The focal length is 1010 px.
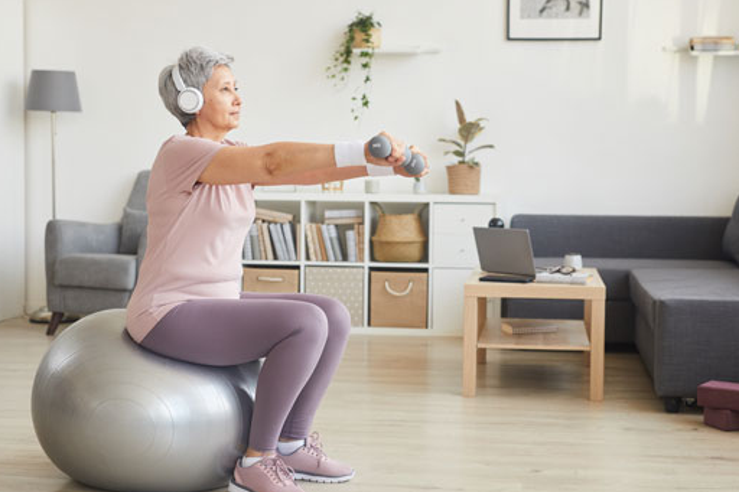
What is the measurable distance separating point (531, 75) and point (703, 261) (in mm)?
1364

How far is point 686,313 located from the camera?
3507mm

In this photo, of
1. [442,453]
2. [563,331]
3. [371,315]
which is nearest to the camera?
[442,453]

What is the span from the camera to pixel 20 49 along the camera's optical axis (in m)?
5.84

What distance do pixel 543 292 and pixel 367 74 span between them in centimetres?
238

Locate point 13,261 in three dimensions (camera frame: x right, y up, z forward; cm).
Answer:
(-202, -9, 578)

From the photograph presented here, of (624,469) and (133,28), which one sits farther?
(133,28)

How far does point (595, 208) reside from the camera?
5.56 m

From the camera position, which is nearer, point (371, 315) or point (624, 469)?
point (624, 469)

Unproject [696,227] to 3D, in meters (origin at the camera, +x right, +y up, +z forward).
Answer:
(1.71, 0.10, 5.30)

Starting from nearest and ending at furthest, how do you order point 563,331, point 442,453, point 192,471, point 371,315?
1. point 192,471
2. point 442,453
3. point 563,331
4. point 371,315

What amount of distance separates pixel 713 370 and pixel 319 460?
1.56 m

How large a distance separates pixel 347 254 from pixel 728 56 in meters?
2.29

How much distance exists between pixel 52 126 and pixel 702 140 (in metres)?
3.57

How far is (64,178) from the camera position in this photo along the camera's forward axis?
5984 mm

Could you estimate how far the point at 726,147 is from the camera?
5.43m

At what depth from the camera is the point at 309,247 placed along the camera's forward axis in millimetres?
5413

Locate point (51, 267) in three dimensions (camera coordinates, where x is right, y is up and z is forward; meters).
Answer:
(-1.62, -0.11, 5.16)

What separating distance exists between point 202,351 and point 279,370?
0.20 metres

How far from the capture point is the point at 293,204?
5827 millimetres

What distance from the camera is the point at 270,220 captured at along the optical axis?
5457mm

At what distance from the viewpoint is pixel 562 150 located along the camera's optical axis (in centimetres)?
557

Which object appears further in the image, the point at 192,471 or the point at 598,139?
the point at 598,139
